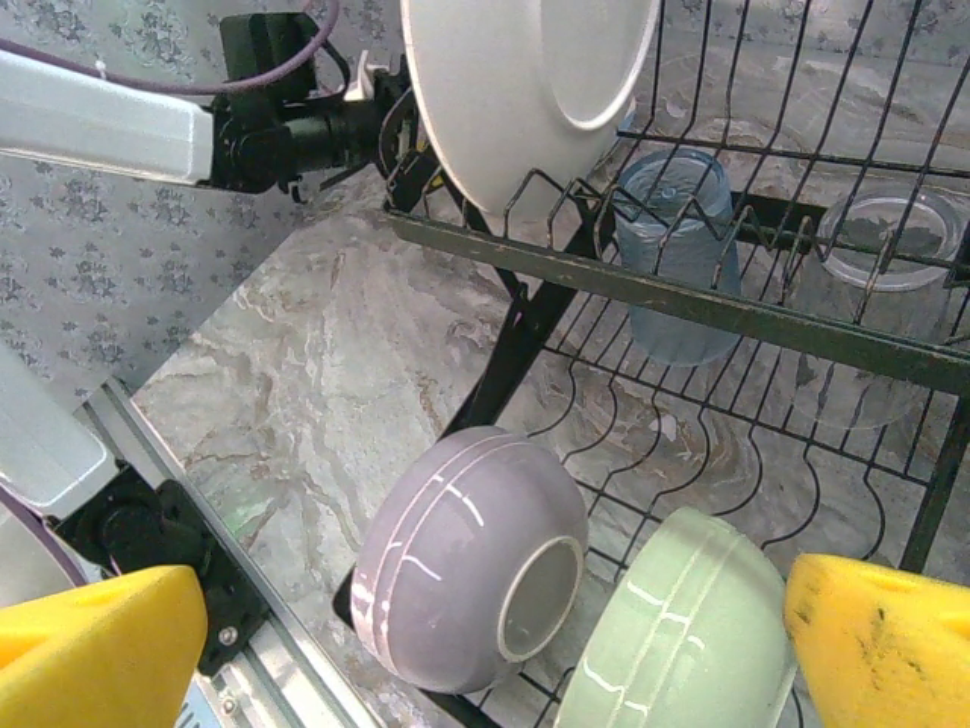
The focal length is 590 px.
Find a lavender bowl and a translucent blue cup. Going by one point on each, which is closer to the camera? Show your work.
Lavender bowl: at (456, 577), depth: about 28.5 cm
Translucent blue cup: at (678, 251), depth: about 34.3 cm
Depths: 28.5 < 34.3
Closer: lavender bowl
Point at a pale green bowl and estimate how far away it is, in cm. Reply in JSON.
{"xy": [682, 639], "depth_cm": 22.8}
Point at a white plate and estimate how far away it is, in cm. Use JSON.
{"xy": [523, 91], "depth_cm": 22.3}
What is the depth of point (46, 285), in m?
0.628
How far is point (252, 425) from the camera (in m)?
0.595
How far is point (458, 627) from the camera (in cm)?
28.8
